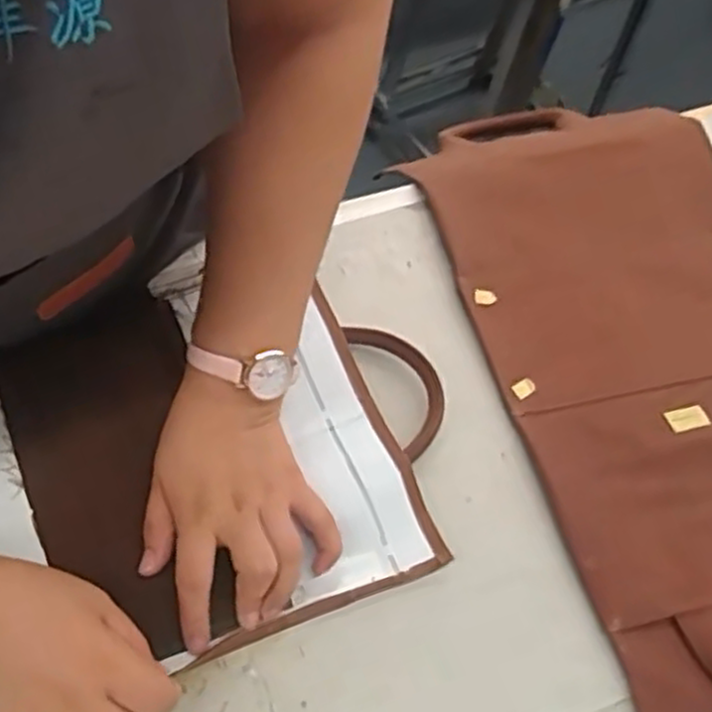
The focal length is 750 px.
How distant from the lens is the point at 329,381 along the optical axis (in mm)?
494

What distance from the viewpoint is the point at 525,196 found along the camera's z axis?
61.3 cm

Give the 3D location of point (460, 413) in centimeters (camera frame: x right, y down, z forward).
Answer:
(6.4, 4.1, 50.9)

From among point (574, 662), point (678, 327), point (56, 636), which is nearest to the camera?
point (56, 636)

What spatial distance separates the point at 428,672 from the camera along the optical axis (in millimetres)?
422

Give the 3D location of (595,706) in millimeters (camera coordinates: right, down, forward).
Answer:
(131, 199, 427)

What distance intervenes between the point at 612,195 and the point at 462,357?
19.8 centimetres

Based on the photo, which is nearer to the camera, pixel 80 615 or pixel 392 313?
pixel 80 615

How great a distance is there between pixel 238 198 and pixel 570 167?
0.34 m

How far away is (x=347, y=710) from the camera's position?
1.321ft

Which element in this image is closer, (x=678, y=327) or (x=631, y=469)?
(x=631, y=469)

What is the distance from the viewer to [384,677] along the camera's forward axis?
417mm

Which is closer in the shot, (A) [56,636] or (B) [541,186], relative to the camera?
(A) [56,636]

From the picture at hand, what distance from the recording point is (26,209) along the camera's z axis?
0.25m

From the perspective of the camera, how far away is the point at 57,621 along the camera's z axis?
33.0 cm

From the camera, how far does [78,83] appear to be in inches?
8.92

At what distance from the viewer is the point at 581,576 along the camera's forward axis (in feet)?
1.53

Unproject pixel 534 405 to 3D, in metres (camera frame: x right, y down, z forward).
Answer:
(0.114, 0.037, 0.524)

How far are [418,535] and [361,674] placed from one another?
0.09 metres

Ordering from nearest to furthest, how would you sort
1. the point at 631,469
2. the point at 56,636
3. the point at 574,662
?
the point at 56,636
the point at 574,662
the point at 631,469

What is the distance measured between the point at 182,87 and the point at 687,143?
1.714 ft

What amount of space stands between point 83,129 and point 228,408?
0.21 metres
